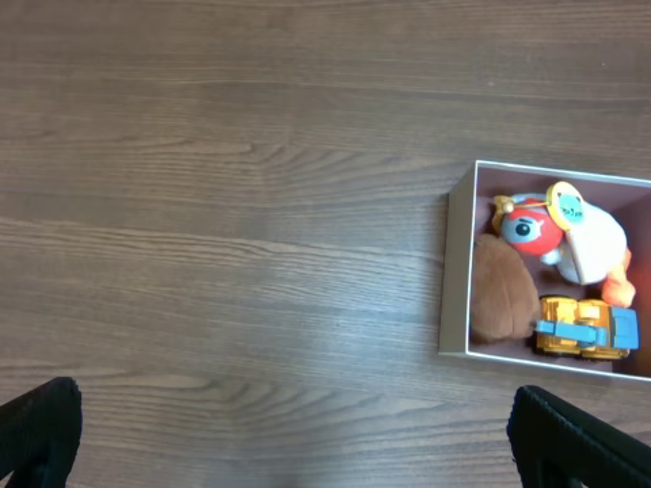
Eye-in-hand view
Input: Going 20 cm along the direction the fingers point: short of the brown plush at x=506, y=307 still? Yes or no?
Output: yes
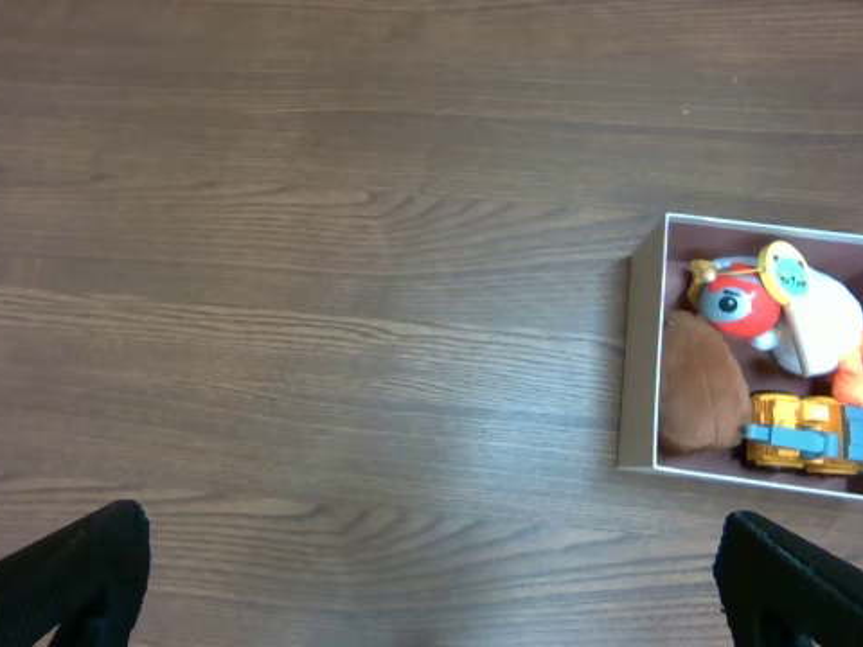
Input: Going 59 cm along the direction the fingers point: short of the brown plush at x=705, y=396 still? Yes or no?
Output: no
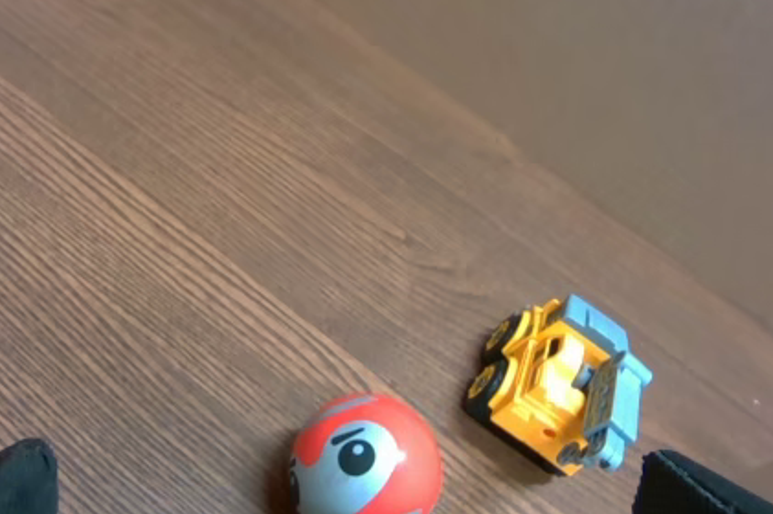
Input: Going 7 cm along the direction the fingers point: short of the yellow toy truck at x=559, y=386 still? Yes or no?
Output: yes
